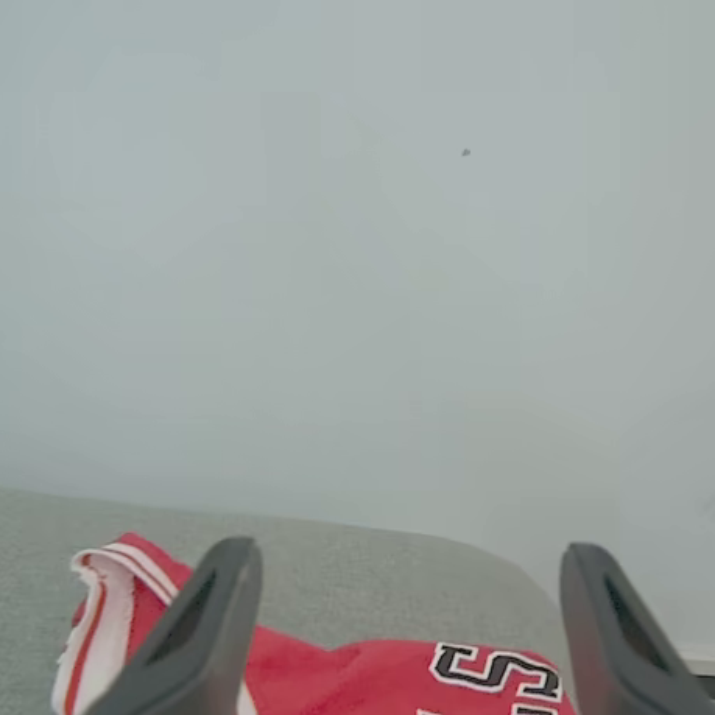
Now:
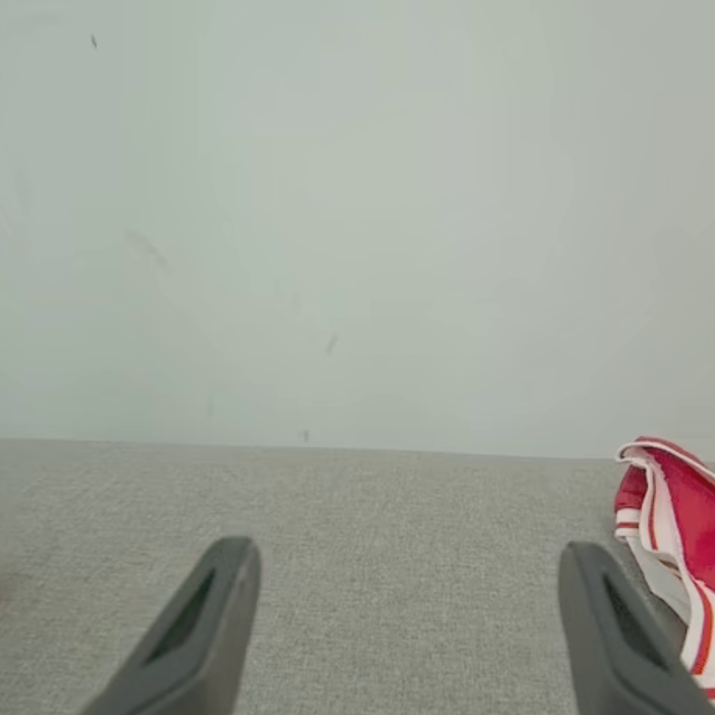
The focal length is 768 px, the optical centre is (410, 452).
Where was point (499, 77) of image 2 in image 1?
[142, 40]
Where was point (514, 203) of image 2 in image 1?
[159, 190]
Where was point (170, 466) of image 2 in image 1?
out of view
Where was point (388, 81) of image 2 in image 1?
[3, 18]
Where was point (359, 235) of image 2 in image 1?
out of view
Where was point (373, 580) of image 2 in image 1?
out of view
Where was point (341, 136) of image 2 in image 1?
out of view
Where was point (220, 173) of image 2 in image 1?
out of view
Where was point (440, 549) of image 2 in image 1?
out of view
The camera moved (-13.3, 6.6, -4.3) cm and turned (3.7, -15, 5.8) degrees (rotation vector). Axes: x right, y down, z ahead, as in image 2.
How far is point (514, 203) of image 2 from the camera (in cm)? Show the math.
Same point in image 1: (159, 190)
Lens distortion: small
Corrected for the turn = (159, 190) rotated by (-3.7, 15, -5.8) degrees = (350, 271)
Disparity in x = 350 - 514 = -164 px
Pixels from centre = 350 - 410 = -60 px
Depth = (focal length * move right - pixels from centre * move ahead) / disparity = (768 * (-13.3) - (-60) * (-4.3)) / (-164) = (-10214.4 - 258) / (-164) = -10472.4 / (-164) = 63.9 cm
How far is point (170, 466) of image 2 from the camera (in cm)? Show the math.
Same point in image 1: out of view, so can't triangulate
Depth by eye: about 43.0 cm
